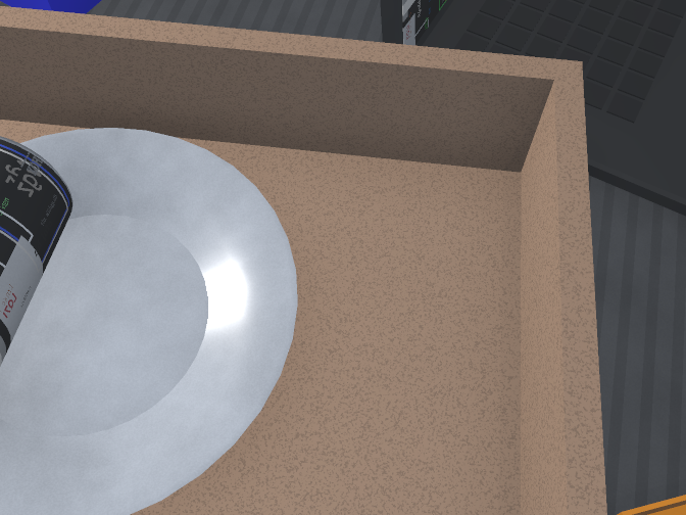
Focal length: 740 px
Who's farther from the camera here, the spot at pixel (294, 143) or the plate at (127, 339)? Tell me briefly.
The spot at pixel (294, 143) is more distant.
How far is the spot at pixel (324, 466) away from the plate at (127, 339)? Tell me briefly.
It comes to 11.0 centimetres.
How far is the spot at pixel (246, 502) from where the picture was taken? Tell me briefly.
It's roughly 31.6 centimetres from the lens.
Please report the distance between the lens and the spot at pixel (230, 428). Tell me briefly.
Roughly 31.2 centimetres.
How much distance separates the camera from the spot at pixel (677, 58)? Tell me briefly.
43.3 centimetres or so.
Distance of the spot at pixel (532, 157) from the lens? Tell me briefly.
Roughly 37.4 centimetres from the viewpoint.
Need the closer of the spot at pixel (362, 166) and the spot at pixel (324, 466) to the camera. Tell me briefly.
The spot at pixel (324, 466), it seems.
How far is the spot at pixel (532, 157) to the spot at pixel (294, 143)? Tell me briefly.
Close to 12.7 centimetres.
